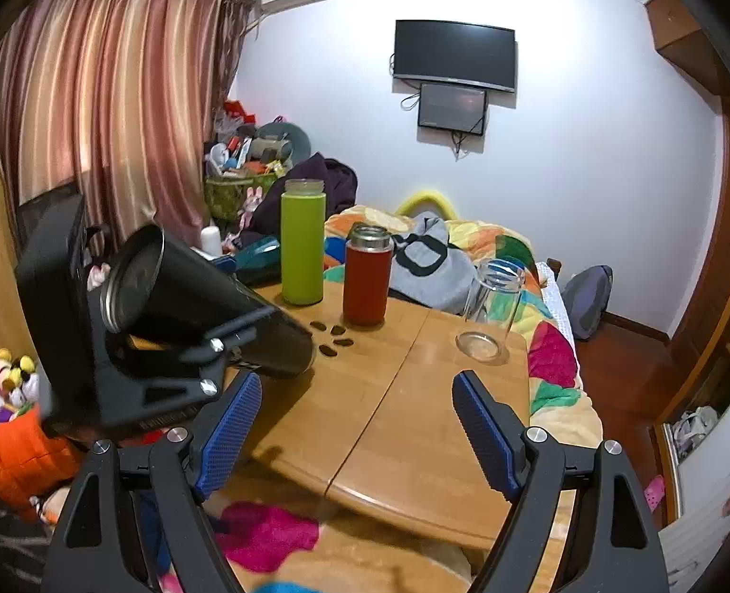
measured distance the black steel cup at pixel (209, 303) to the point at (475, 280)	0.299 metres
closest between the point at (311, 133) and the colourful quilt at pixel (551, 355)	the colourful quilt at pixel (551, 355)
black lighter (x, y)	black lighter not visible
red bottle pixel	(366, 279)
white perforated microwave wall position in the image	not visible
